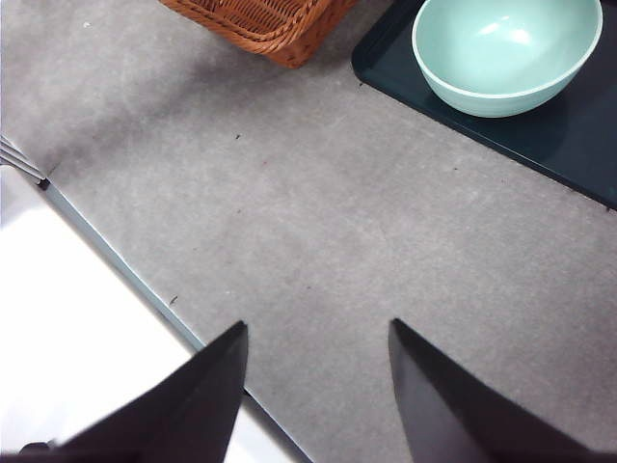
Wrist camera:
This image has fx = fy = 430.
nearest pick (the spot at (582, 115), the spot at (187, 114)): the spot at (582, 115)
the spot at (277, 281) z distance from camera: 34.0 centimetres
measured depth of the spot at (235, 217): 37.3 centimetres
